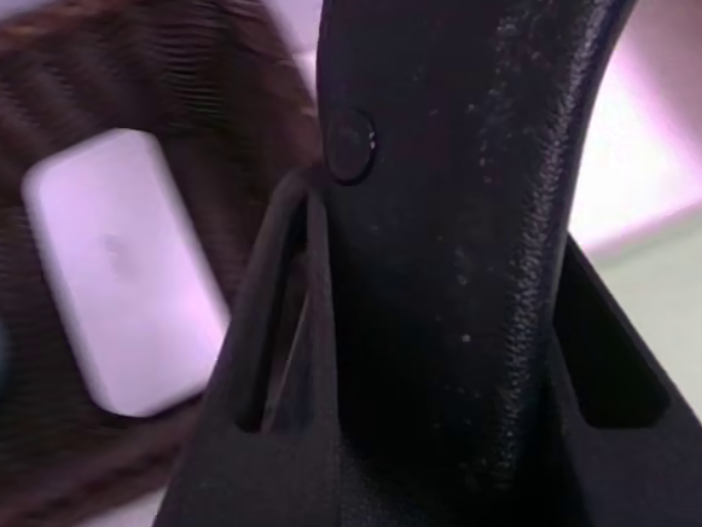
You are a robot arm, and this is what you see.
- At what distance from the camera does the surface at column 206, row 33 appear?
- Estimated at 0.344 m.
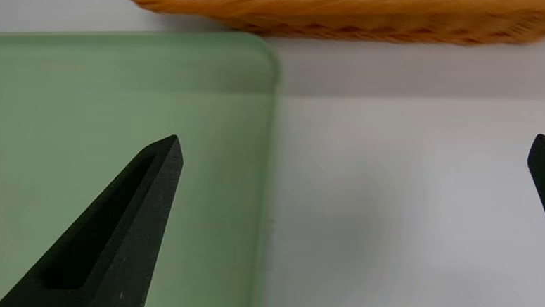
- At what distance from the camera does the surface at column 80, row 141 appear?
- Estimated at 0.331 m.
